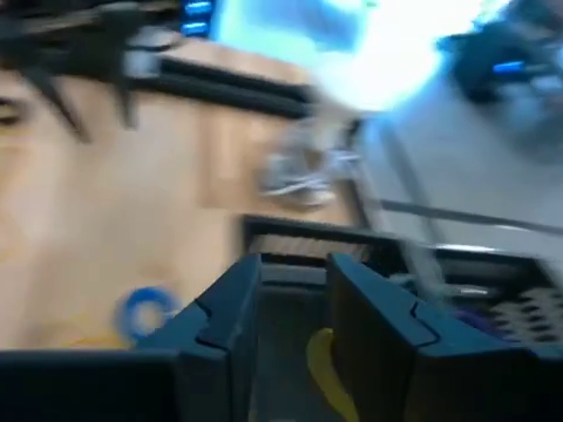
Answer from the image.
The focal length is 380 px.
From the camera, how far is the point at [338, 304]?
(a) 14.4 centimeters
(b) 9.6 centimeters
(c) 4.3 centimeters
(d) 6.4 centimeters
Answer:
b
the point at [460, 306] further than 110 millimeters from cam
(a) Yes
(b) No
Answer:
a
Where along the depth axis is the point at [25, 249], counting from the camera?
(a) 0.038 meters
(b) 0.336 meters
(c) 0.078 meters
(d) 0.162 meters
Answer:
b
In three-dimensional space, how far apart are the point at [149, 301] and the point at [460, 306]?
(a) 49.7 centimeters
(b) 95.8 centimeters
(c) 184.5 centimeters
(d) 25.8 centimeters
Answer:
d
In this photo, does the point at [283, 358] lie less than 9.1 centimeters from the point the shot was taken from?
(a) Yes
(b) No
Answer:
b
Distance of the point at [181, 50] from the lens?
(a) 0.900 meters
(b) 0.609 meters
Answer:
b
